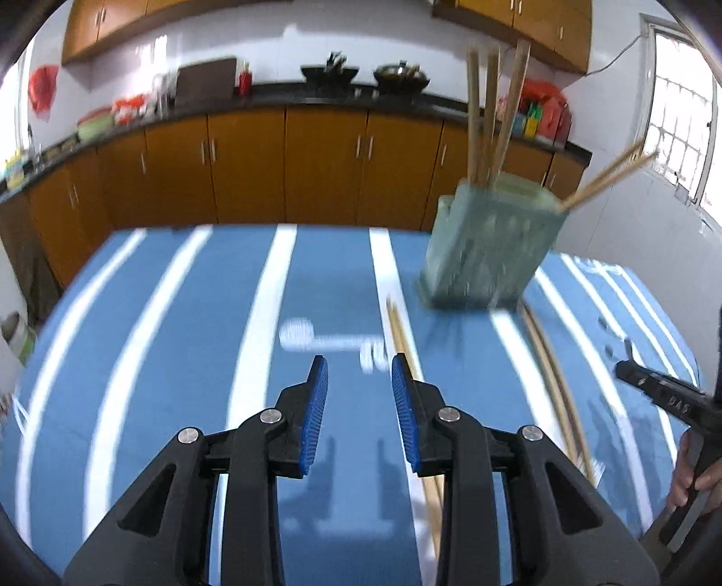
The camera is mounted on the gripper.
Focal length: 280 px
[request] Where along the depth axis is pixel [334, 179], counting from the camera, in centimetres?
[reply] Somewhere near 130.1 centimetres.
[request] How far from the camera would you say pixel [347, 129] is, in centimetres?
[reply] Roughly 113.1 centimetres from the viewpoint.
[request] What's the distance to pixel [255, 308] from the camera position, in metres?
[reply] Estimated at 0.268 metres.
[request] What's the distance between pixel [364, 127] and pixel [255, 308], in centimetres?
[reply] Estimated: 117.6 centimetres.
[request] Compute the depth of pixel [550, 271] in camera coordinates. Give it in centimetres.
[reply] Depth: 39.9 centimetres.
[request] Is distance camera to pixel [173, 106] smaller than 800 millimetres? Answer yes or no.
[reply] no
